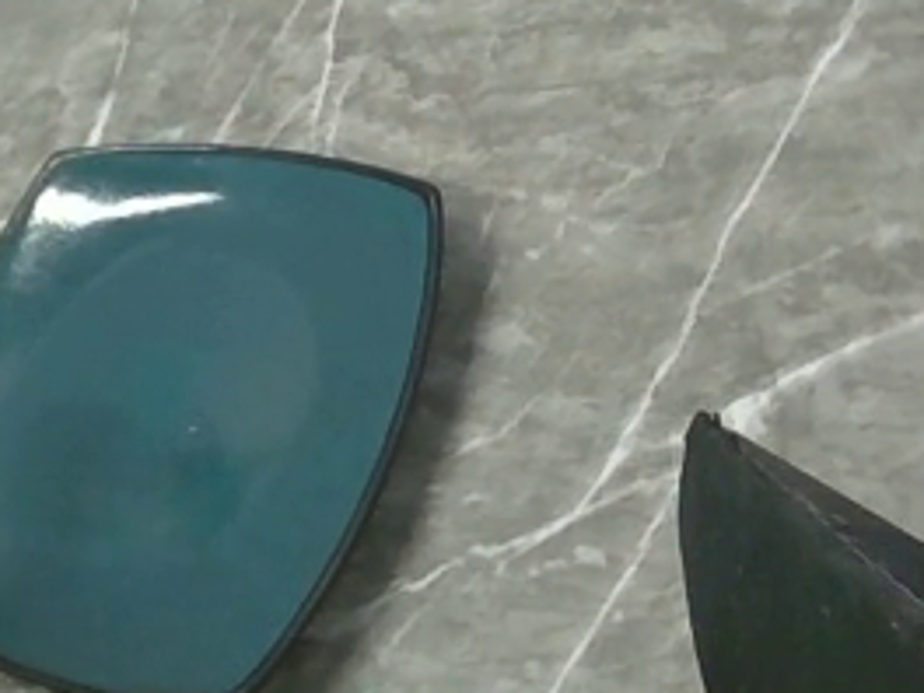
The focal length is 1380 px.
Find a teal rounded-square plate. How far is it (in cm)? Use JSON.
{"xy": [155, 414], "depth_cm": 44.4}
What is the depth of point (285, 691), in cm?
39.0
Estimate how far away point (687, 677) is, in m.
0.344
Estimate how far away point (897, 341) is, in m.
0.364
